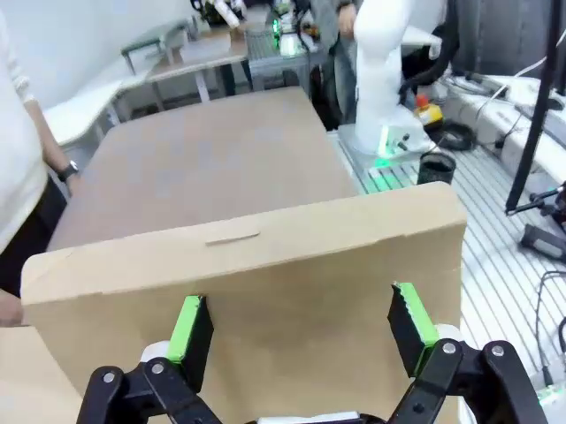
(1) Next: the surface at 216,171 or the surface at 298,108, which is closer to the camera? Answer in a sentence.
Solution: The surface at 216,171 is nearer.
(2) Find the depth of the surface at 183,16. No need to be exact. Answer in a sentence.
Solution: The surface at 183,16 sits about 263 cm away.
(3) The surface at 144,58 is how far from the camera? No need to be exact. Answer in a sentence.
Solution: The camera is 177 cm from the surface at 144,58.
(4) Depth reading at the surface at 87,53? No need to be exact. Answer in a sentence.
Solution: I'd estimate 220 cm.
